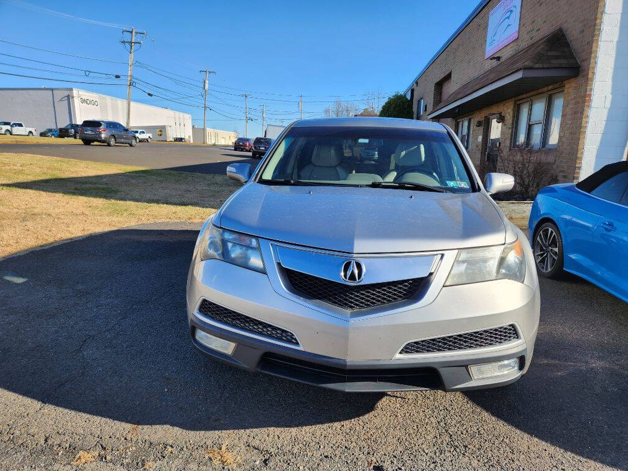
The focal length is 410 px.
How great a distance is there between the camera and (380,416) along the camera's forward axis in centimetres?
240

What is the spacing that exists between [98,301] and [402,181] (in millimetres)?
2950

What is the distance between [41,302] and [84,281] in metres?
0.59

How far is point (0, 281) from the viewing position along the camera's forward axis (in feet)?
14.1

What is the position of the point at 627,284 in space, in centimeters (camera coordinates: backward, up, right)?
(-349, -41, 264)

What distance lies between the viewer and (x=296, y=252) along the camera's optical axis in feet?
6.82

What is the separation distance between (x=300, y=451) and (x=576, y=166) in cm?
884

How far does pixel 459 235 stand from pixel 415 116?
29108 mm

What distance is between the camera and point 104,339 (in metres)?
3.15

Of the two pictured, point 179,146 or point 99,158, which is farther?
point 179,146

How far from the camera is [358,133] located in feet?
12.2

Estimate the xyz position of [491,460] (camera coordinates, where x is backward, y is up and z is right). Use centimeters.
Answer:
(-207, -112, 89)

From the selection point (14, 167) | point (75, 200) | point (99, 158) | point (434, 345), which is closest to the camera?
point (434, 345)

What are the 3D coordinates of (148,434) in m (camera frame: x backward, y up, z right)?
(-2.17, -1.04, -0.87)

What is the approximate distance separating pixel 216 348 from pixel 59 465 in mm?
871

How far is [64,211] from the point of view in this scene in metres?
7.75

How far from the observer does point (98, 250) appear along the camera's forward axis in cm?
550

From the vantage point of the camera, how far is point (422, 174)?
3.31m

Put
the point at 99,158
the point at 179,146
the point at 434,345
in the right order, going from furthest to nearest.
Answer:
the point at 179,146
the point at 99,158
the point at 434,345

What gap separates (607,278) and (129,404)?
3998 millimetres

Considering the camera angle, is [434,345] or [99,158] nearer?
[434,345]

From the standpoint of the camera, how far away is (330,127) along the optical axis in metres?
3.86

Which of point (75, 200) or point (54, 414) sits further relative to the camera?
point (75, 200)
